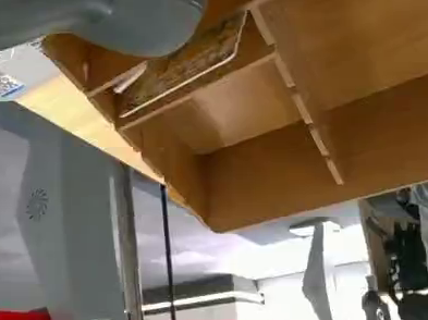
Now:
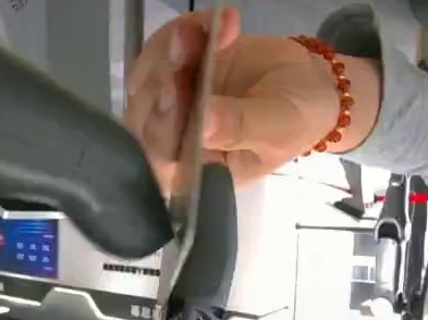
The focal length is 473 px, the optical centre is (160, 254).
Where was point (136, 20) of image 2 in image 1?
[127, 212]
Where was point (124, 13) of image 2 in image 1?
[116, 208]
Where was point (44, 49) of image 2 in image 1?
[62, 252]
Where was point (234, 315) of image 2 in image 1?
out of view
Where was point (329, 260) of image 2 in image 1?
out of view
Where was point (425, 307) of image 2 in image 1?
out of view
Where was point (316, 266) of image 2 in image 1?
out of view
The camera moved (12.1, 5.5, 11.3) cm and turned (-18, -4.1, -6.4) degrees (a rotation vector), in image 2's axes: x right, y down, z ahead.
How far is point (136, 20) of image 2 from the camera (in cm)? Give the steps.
Match in image 1: (127, 212)
Lens distortion: small
Corrected for the turn = (127, 212) rotated by (18, 4.1, 6.4) degrees = (174, 51)
Shift in x = 174 - 136 = 38 px
Pixels from centre = 174 - 160 = 14 px
Depth = (focal length · move right - pixels from centre · move ahead) / shift = (473 · 12.1 - 14 · 11.3) / 38 = (5723.3 - 158.2) / 38 = 5565.1 / 38 = 146.5 cm
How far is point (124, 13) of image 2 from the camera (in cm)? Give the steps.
Match in image 1: (116, 208)
Lens distortion: small
Corrected for the turn = (116, 208) rotated by (18, 4.1, 6.4) degrees = (163, 45)
Shift in x = 163 - 124 = 39 px
Pixels from centre = 163 - 160 = 3 px
Depth = (focal length · move right - pixels from centre · move ahead) / shift = (473 · 12.1 - 3 · 11.3) / 39 = (5723.3 - 33.9) / 39 = 5689.4 / 39 = 145.9 cm
